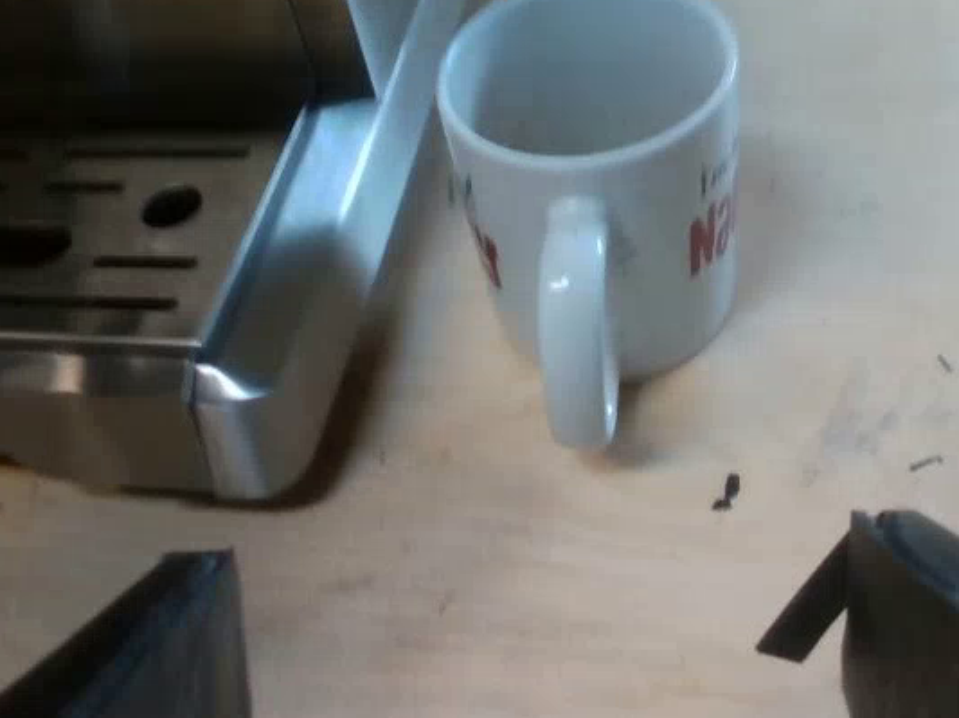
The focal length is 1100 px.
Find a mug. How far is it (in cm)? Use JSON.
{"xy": [594, 161], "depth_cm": 27.3}
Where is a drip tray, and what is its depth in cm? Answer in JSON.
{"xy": [90, 252], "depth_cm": 33.0}
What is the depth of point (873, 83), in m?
0.412
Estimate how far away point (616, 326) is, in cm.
31.6
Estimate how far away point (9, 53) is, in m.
0.376
